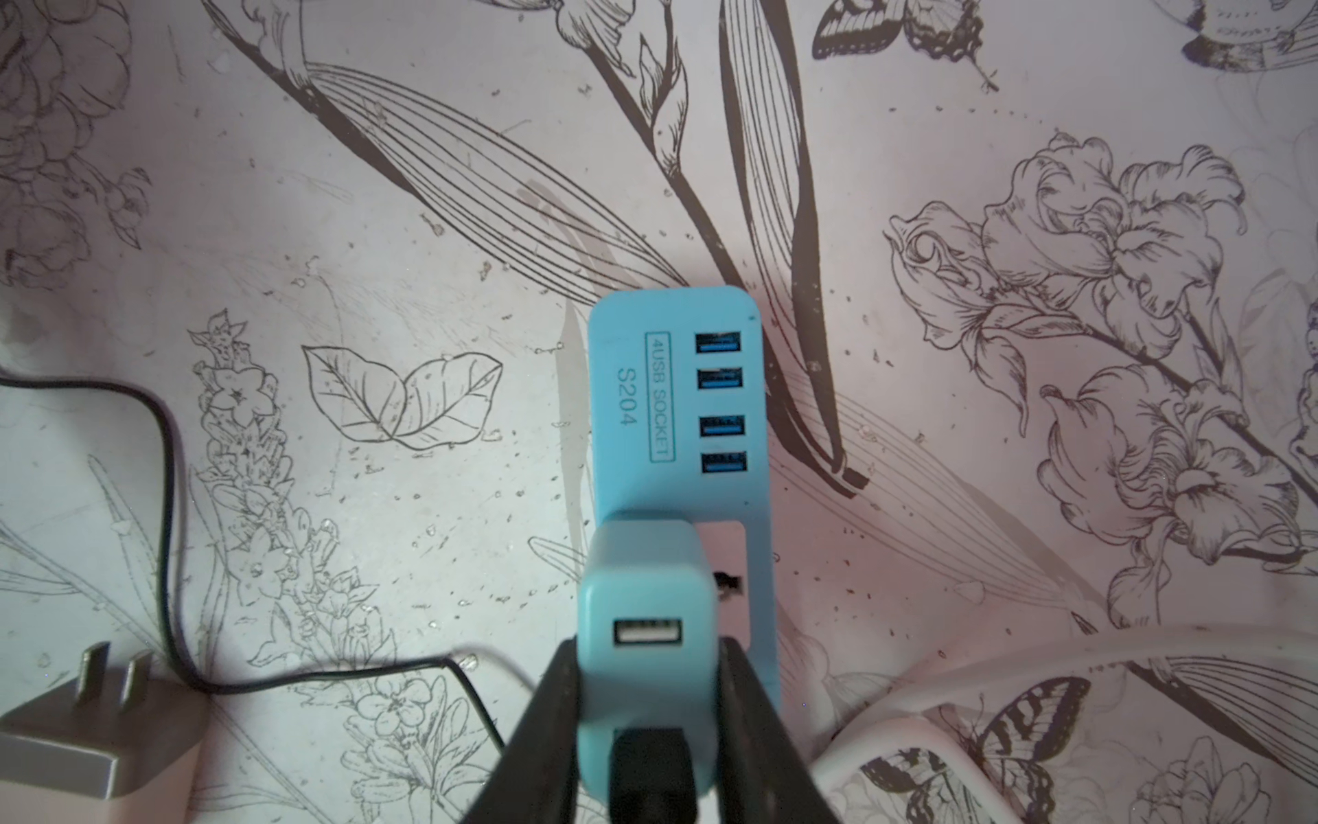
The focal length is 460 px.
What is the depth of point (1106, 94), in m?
0.17
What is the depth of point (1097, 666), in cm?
16.2
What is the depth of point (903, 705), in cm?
15.3
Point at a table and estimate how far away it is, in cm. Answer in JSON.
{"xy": [286, 214], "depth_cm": 15.6}
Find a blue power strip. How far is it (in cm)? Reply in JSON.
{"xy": [677, 415], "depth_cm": 12.8}
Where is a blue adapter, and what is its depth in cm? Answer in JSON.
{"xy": [646, 592], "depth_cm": 8.3}
